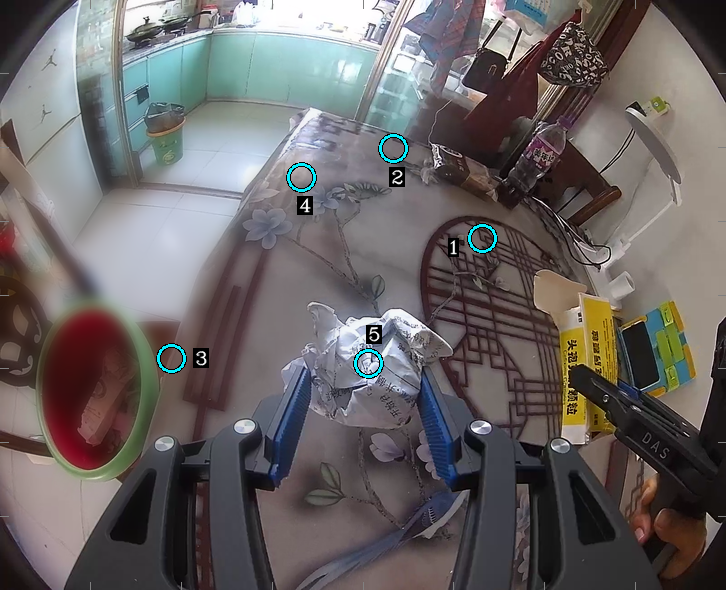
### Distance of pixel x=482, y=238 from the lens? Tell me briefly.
About 43.4 cm.

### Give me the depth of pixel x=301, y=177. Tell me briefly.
37.3 cm, roughly.

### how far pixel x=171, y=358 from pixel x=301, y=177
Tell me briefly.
roughly 29.9 cm

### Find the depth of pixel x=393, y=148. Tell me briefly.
It's 50.2 cm away.

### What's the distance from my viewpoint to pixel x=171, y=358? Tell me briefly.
21.3 cm from the camera.

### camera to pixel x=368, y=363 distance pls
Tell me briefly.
Roughly 11.5 cm from the viewpoint.

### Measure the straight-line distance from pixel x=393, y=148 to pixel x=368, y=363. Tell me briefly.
It's about 52.1 cm.

